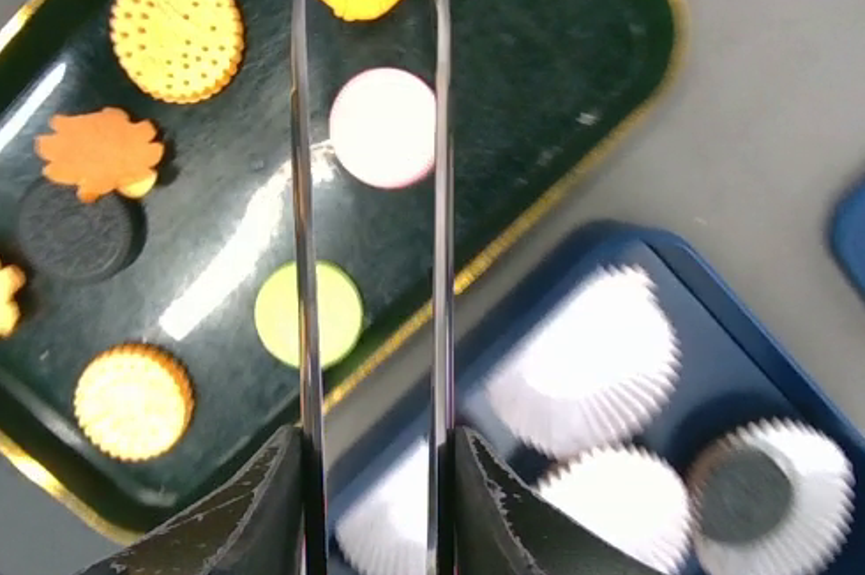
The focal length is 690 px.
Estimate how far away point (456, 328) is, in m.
0.300
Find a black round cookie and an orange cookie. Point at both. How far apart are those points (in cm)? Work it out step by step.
Black round cookie: pixel (75, 242), depth ≈ 26.9 cm
Orange cookie: pixel (177, 18), depth ≈ 25.3 cm
Gap in the image plane ≈ 9.2 cm
Depth gap = 26.9 − 25.3 = 1.6 cm
Straight-line distance = √(gap in the image plane² + depth gap²) = √(9.2² + 1.6²) = 9.3 cm
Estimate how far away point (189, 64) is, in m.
0.257
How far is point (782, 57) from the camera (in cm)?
27.7
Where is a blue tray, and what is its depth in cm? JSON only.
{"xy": [738, 378], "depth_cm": 30.8}
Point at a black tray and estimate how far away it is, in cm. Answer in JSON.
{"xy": [565, 4], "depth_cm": 26.8}
